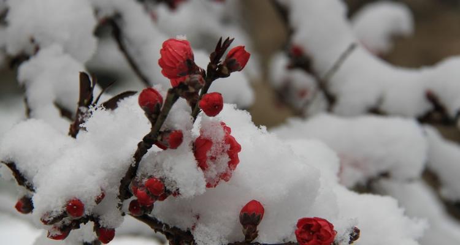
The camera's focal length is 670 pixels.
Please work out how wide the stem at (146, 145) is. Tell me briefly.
roughly 0.2 in
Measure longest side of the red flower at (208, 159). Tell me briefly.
Best guess, 1.1 in.
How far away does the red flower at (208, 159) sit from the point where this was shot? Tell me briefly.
About 11.7 in from the camera.
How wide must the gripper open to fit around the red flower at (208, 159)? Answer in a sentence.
My estimate is 0.8 in.
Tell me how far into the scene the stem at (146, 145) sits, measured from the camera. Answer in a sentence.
That's 11.6 in.
